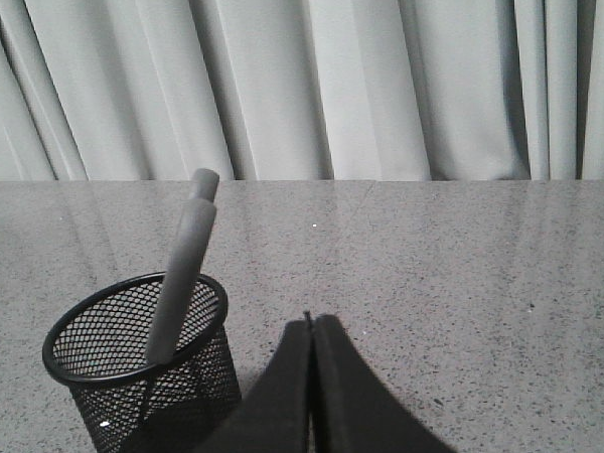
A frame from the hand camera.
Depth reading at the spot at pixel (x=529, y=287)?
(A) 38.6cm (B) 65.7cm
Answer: (A) 38.6cm
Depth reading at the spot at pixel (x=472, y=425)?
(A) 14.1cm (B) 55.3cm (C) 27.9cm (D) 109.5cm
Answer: (C) 27.9cm
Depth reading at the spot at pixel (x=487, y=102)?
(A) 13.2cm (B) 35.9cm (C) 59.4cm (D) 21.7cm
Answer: (C) 59.4cm
